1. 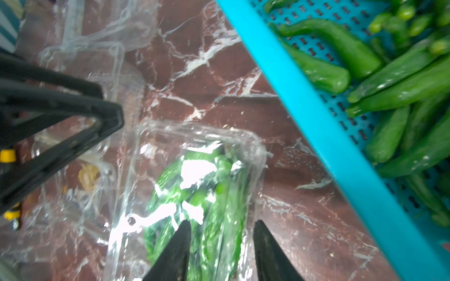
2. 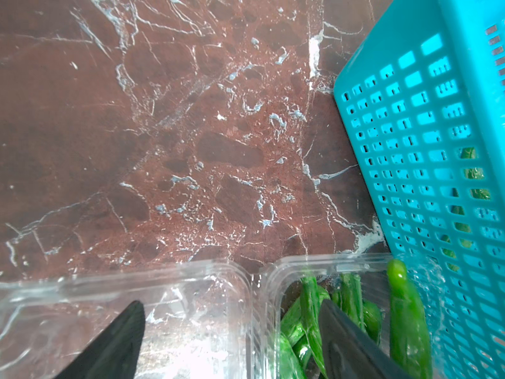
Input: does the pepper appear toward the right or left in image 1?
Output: right
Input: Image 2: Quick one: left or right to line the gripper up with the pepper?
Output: right
